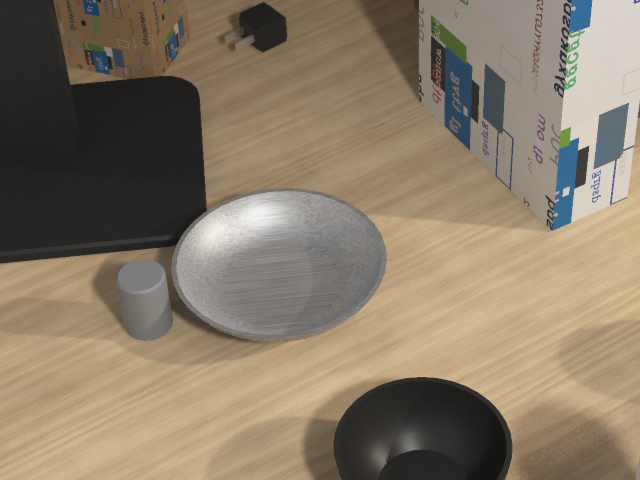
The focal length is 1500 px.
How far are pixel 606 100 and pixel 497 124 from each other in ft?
0.279

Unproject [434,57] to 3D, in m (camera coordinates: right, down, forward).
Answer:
(0.076, -0.121, 0.991)

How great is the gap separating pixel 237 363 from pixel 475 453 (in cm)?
15.5

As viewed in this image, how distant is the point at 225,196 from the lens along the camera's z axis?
3.198 ft

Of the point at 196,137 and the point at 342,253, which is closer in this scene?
the point at 342,253

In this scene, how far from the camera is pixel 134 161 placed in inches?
38.95

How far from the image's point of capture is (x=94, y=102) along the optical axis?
1037 millimetres

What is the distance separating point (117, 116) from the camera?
1.025 m

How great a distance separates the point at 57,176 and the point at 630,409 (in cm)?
40.0

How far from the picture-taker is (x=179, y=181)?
0.972 m

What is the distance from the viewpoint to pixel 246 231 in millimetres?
933

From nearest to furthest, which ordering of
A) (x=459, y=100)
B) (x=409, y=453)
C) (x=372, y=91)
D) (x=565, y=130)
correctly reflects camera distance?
(x=409, y=453), (x=565, y=130), (x=459, y=100), (x=372, y=91)

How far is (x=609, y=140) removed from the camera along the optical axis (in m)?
0.910

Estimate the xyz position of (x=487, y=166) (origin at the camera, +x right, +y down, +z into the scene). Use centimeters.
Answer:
(11.0, -4.8, 98.2)

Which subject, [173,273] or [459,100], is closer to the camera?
[173,273]

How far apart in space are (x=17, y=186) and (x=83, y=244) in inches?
2.98

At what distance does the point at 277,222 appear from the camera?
3.074 ft
